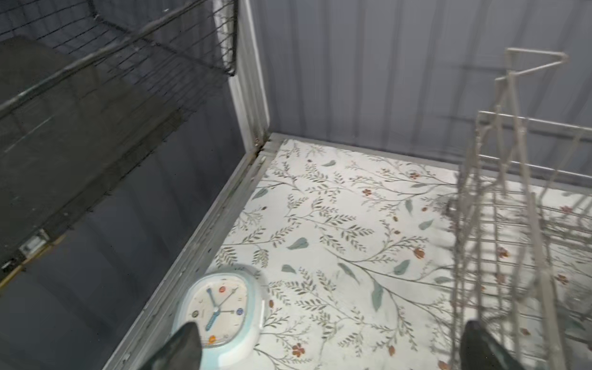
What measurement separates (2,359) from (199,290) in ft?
0.56

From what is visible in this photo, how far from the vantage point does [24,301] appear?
337 mm

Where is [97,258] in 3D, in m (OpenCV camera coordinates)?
(-0.225, 0.077, 0.404)

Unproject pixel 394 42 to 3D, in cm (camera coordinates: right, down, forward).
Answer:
(15.7, -21.0, 47.5)

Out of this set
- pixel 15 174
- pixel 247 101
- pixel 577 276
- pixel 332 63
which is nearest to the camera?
pixel 15 174

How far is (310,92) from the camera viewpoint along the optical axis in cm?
59.7

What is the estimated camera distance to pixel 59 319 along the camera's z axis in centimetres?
37.5

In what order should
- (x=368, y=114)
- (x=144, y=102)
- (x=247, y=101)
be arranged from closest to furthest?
(x=144, y=102), (x=368, y=114), (x=247, y=101)

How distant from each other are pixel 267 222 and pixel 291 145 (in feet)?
0.58

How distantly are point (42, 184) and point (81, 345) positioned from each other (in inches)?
11.69

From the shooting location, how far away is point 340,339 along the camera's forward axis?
389 millimetres

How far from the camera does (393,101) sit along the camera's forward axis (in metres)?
0.54

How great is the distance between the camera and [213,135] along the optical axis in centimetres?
57.2

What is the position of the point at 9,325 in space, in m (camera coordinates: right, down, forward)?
(-0.256, 0.116, 0.330)

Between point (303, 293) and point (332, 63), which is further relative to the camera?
point (332, 63)

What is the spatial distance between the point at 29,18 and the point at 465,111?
1.803 ft

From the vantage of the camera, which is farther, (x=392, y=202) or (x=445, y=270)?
(x=392, y=202)

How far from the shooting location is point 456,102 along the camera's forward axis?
500mm

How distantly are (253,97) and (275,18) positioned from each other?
0.15 meters

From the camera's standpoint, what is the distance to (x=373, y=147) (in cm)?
62.8

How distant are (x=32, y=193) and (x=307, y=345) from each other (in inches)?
12.11

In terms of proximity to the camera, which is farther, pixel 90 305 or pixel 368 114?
pixel 368 114

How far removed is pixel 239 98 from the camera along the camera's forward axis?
2.027 ft
